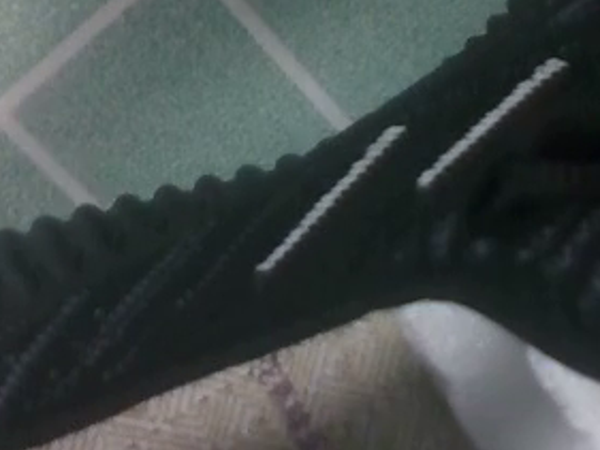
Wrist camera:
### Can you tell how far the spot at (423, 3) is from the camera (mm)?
213 mm.

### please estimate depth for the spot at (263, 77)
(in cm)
21.1 cm.

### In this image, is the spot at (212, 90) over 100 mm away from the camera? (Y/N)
Y.

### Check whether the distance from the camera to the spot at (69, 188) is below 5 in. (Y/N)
N.

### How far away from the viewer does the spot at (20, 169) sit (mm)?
206 mm.

